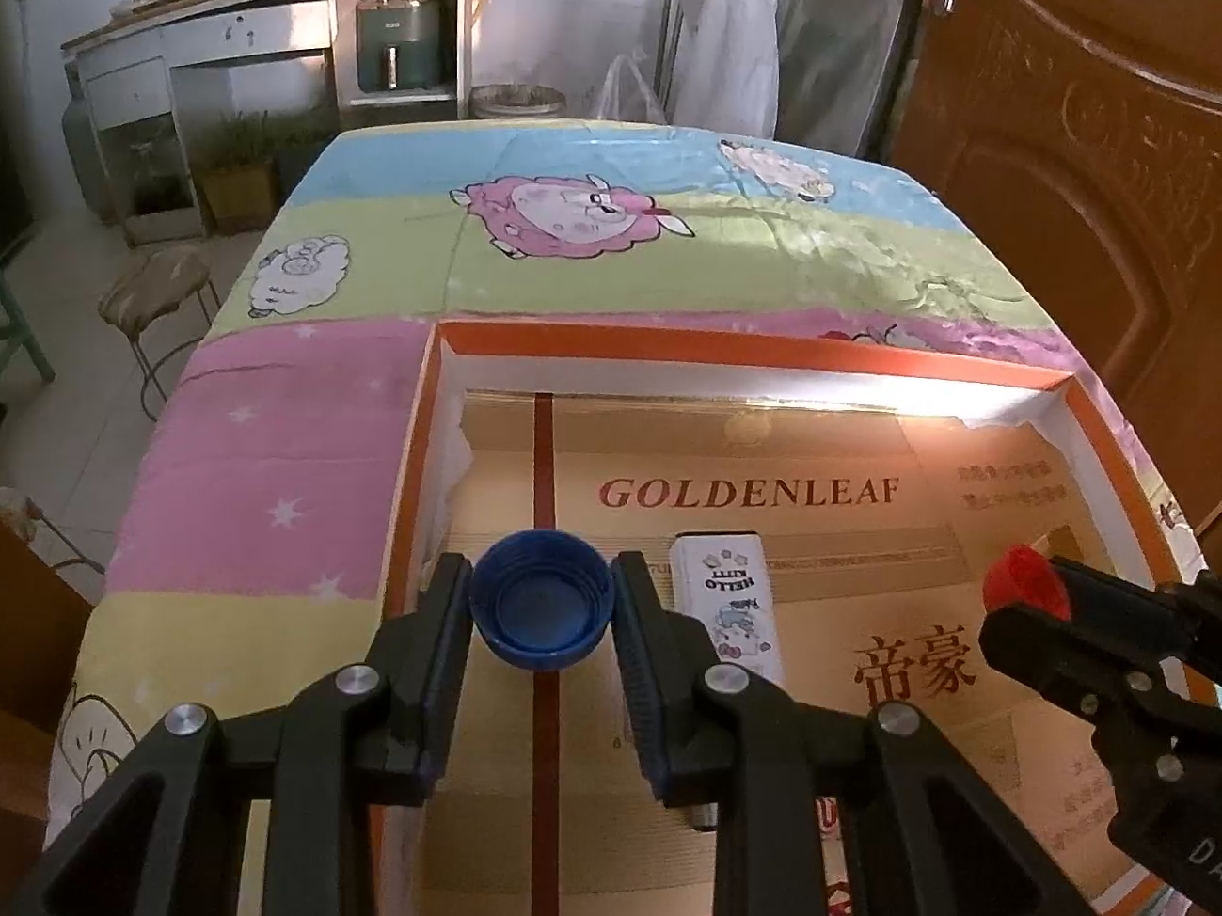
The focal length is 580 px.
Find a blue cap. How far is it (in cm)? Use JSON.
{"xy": [542, 588], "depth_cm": 11.6}
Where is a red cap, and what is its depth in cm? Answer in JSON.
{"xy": [1023, 576], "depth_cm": 10.8}
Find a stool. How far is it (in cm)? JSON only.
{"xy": [155, 287], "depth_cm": 89.1}
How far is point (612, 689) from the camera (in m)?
0.134
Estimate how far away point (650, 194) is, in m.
0.336
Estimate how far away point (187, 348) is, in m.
1.161
